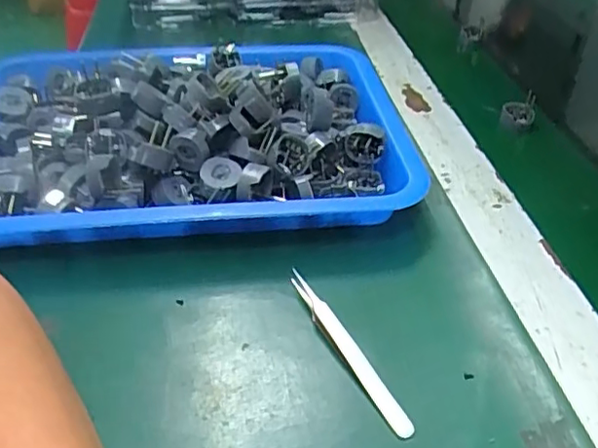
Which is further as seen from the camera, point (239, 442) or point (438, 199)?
point (438, 199)

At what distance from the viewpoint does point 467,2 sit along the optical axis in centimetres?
162.1

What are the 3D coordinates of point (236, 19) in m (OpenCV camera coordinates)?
(-0.073, -0.236, 0.711)

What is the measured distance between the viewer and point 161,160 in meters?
0.397

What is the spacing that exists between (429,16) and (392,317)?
73.5cm

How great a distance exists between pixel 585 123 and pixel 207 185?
41.92 inches

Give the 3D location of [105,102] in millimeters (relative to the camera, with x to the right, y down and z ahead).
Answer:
(-130, -81, 412)

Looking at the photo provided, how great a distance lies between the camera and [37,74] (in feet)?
1.783

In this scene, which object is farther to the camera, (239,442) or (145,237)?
(145,237)

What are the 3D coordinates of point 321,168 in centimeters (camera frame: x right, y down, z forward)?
(1.6, -3.9, 42.9)

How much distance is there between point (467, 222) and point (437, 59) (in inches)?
26.03

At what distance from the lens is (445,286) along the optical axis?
35.7 cm

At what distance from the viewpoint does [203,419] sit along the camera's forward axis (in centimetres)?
28.6

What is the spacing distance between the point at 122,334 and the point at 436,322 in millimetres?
170

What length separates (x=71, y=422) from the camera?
0.242m

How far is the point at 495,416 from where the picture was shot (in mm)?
285

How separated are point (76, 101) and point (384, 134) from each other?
0.213 metres

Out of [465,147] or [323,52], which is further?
[323,52]

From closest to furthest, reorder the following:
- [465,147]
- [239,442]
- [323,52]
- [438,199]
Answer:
1. [239,442]
2. [438,199]
3. [465,147]
4. [323,52]

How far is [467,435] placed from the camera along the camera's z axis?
279mm

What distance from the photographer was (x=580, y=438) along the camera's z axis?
27.1 cm

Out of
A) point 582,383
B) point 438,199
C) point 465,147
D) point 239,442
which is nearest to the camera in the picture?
point 239,442

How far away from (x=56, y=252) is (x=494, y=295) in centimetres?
26.6
